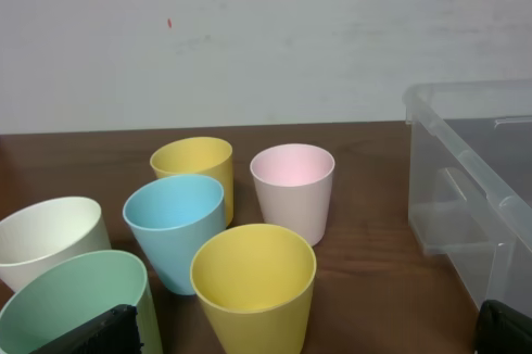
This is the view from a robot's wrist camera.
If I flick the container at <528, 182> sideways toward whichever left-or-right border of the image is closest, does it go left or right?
right
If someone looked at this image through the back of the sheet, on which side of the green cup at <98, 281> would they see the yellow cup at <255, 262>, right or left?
left
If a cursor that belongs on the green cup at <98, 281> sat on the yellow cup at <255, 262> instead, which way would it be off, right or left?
right
